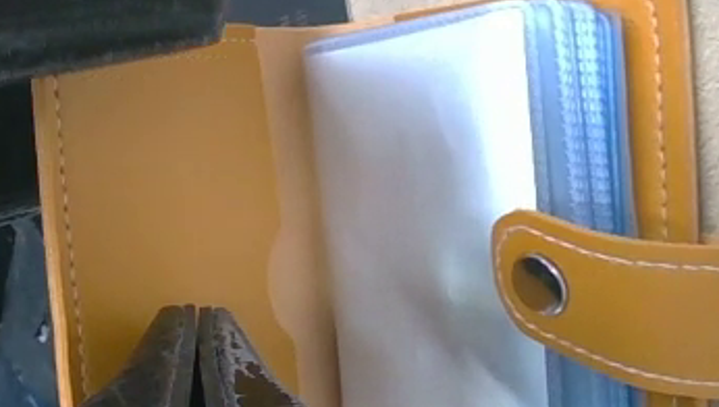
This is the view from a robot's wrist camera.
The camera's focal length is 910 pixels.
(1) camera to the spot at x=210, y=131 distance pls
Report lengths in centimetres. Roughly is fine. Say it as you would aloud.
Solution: Sixteen centimetres.
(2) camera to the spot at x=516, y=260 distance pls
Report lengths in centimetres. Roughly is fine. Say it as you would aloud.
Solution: Fourteen centimetres.
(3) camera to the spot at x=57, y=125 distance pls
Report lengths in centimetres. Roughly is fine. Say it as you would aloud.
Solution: Thirteen centimetres.
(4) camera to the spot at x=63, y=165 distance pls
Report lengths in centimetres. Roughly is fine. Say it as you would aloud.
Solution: Fourteen centimetres.
